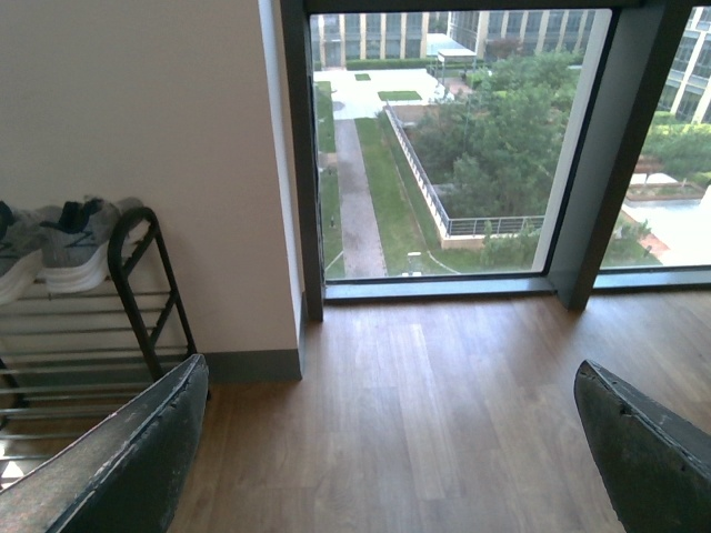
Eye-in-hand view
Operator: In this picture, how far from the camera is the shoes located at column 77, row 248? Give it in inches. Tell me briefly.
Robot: Close to 25.5in.
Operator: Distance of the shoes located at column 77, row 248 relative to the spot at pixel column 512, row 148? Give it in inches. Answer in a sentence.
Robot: They're about 40.4in apart.
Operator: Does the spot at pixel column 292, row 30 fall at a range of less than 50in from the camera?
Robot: Yes.
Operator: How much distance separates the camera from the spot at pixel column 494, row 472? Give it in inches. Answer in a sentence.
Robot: That's 35.7in.
